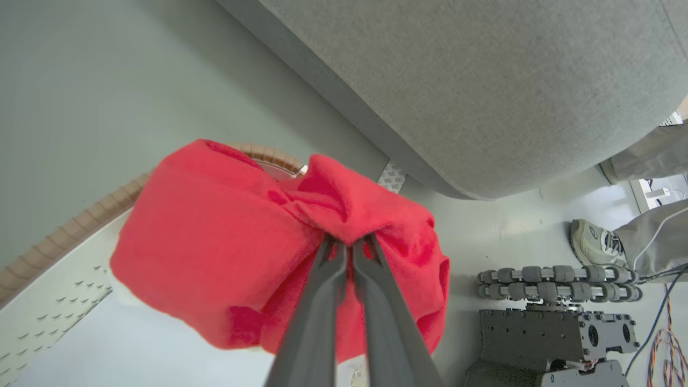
Prompt: Tell me the distance between the camera and the spot at pixel column 565, row 368.
Response: about 267 millimetres

Prompt: 400 millimetres: is the spot at pixel column 494, row 208 farther than that from the camera?
Response: yes

Prompt: From the spot at pixel column 565, row 368, how far is the spot at pixel column 136, row 21?
Response: about 604 millimetres

Prompt: What is the distance between the camera and the spot at pixel column 345, row 71?
Response: about 267 millimetres

Prompt: I want to know how far the spot at pixel column 624, row 117 is from the camera.
Response: about 215 millimetres

Prompt: How much farther off is the spot at pixel column 136, row 21 than the spot at pixel column 626, row 94?
Response: about 75 millimetres

